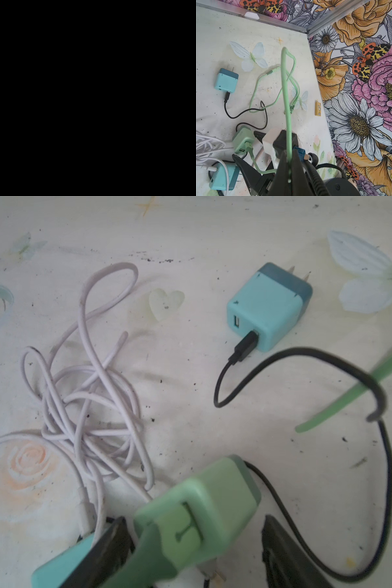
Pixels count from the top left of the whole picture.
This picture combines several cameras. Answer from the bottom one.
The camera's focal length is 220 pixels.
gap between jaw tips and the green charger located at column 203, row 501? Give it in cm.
2.6
